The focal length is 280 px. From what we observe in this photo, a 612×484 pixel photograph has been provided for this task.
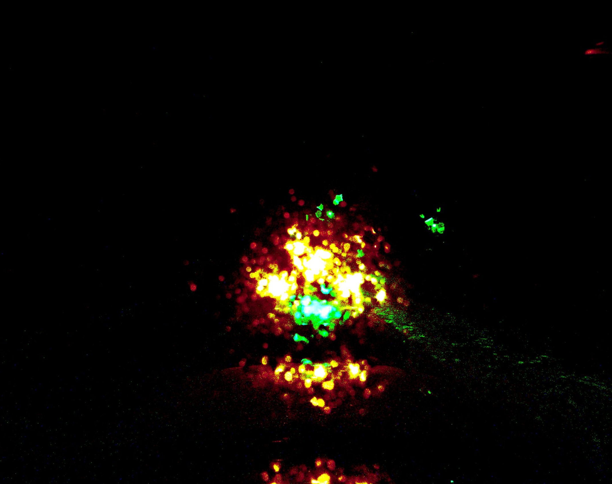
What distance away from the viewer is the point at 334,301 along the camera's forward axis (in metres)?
4.93

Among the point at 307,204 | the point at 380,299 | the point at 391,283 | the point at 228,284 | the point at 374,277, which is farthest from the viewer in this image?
the point at 307,204

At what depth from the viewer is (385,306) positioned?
7805mm

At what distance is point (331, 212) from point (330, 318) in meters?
45.6

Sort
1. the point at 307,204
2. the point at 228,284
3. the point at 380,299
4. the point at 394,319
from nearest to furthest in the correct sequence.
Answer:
the point at 394,319 → the point at 380,299 → the point at 228,284 → the point at 307,204

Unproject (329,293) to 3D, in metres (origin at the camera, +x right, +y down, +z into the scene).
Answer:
(0.42, 0.91, 4.95)

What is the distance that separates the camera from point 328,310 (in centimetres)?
487

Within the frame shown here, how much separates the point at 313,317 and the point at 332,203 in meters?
47.7

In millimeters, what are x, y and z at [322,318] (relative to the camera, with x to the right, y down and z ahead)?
(284, 1327, 4840)

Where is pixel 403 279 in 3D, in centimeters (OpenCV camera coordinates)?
(365, 140, 1037)

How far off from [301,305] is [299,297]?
15cm

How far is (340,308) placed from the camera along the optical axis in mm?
4908

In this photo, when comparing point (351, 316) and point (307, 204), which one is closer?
point (351, 316)

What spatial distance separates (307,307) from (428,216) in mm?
16377

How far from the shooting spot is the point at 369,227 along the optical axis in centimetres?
2655

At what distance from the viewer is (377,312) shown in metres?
7.12

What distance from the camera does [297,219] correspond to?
167 feet

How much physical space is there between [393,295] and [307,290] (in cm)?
598

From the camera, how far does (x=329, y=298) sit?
4939mm

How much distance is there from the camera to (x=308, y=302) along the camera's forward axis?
4959mm

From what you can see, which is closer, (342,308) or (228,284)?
(342,308)

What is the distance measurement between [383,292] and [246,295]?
589cm

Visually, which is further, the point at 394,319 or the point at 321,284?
the point at 394,319
